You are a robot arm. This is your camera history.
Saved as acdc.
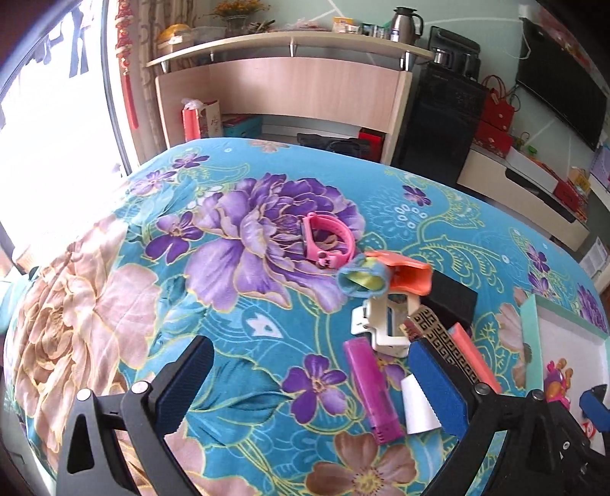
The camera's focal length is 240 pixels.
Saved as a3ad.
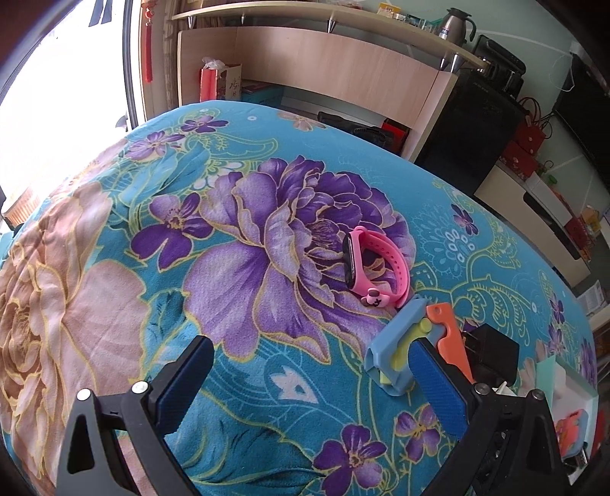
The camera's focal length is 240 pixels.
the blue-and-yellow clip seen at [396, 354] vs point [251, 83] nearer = the blue-and-yellow clip seen at [396, 354]
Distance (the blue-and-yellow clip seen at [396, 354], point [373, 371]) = 0.8 inches
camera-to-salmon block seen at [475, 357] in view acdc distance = 5.0 inches
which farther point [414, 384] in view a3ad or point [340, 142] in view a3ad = point [340, 142] in view a3ad
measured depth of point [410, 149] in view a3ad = 33.3 inches
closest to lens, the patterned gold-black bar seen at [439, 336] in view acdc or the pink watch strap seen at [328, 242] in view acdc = the patterned gold-black bar
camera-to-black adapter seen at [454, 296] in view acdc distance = 6.8 inches
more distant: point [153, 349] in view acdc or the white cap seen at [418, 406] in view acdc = point [153, 349] in view acdc
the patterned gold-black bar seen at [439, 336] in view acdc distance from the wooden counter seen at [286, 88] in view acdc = 57.6 inches
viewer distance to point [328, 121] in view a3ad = 38.8 inches
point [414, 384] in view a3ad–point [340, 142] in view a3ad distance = 11.3 inches
